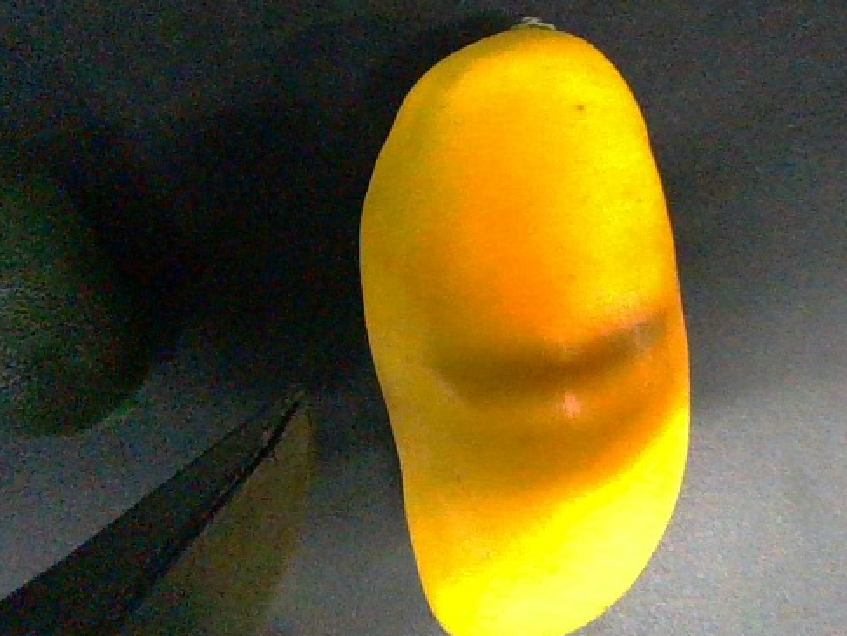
(1) Starting at the yellow-orange mango in the picture, which direction, left or right, leads horizontally to the green fruit at column 28, row 295?
Solution: Left.
(2) Sweeping your eyes left to right across the picture, which one do you see second, the yellow-orange mango or the green fruit at column 28, row 295?
Solution: The yellow-orange mango.
